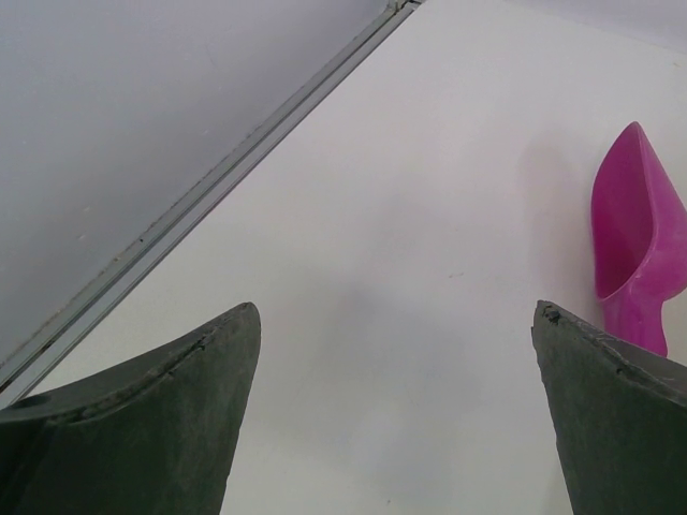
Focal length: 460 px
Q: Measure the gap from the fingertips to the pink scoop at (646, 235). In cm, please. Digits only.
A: 16.1
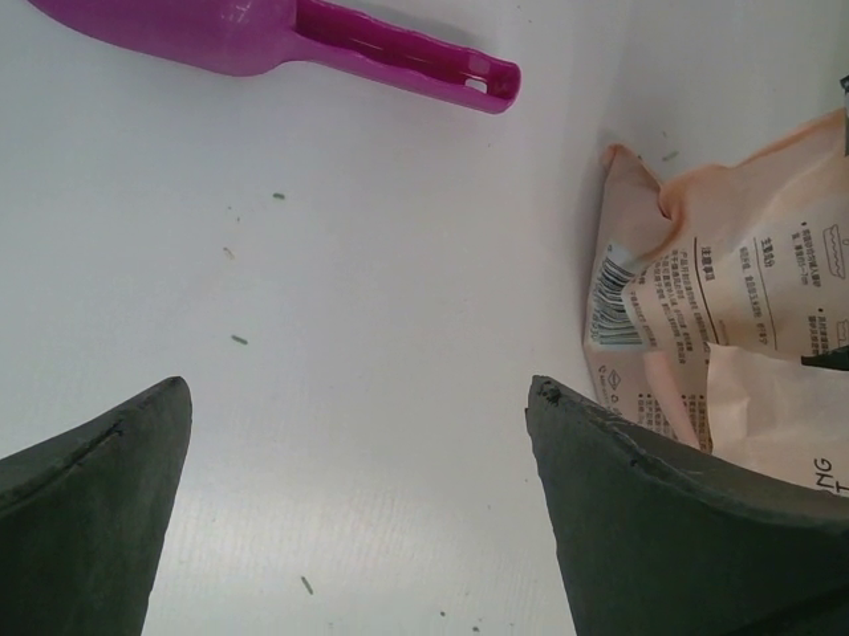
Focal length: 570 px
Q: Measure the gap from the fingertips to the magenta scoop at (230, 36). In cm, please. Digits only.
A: 16.6
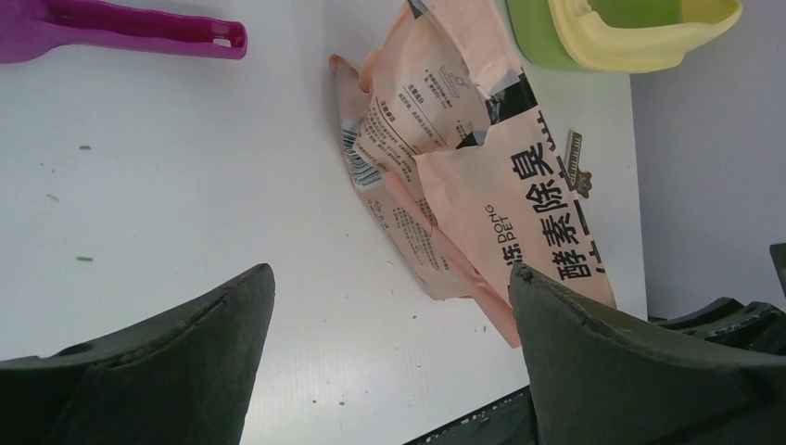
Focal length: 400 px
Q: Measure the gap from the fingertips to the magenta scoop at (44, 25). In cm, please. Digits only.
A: 25.0
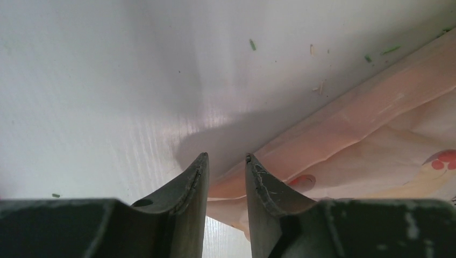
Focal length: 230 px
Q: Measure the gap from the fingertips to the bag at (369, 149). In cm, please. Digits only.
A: 8.7
